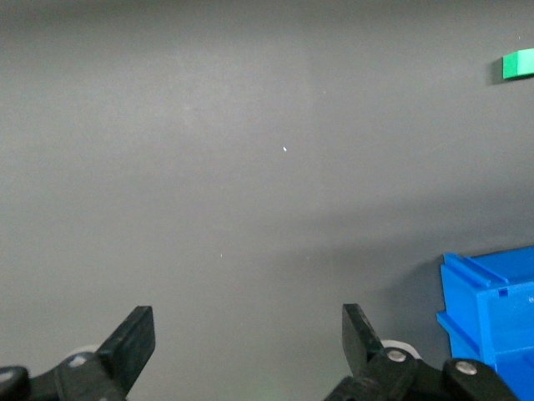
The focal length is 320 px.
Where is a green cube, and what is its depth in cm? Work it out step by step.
Pixel: (518, 64)
Edges: (518, 51), (518, 76)
Span in pixels = 76 − 51 = 25 px
Real span ≈ 3.7 cm
Distance from the camera = focal length × real span ÷ span in pixels = 320 × 3.7 ÷ 25 = 47.4 cm
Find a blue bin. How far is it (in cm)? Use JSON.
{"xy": [486, 319], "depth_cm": 46.1}
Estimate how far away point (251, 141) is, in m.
0.559
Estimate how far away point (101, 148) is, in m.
0.566
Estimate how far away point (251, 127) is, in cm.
55.5
